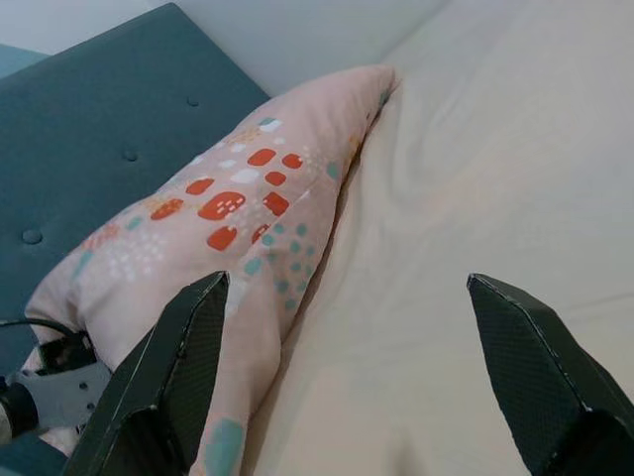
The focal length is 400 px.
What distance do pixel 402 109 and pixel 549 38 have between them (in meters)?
0.205

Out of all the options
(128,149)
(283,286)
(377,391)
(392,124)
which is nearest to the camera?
(377,391)

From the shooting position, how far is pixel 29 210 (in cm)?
59.1

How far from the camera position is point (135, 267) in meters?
0.345

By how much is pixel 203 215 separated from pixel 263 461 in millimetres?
215

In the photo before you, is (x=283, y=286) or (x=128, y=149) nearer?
(x=283, y=286)

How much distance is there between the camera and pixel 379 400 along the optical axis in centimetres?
24.8

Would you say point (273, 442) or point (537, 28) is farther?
point (537, 28)

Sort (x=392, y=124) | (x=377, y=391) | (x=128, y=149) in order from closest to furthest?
(x=377, y=391) < (x=392, y=124) < (x=128, y=149)

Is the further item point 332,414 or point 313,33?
point 313,33

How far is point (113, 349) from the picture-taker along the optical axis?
1.042ft

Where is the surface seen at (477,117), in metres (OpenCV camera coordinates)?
(0.156, -0.113, 0.392)

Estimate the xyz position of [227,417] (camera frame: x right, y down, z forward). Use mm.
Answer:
(-63, 127, 272)

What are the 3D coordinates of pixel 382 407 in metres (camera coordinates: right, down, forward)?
(0.039, 0.106, 0.243)

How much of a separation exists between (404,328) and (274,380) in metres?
0.137

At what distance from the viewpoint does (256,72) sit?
987 millimetres

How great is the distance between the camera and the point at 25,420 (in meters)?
0.312

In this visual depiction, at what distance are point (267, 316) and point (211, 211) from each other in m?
0.118

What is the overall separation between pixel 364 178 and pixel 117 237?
28.7cm

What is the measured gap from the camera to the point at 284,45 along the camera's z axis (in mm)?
923

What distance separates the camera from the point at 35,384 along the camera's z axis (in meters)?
0.327

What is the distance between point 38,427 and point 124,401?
348 mm

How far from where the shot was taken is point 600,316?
174 mm
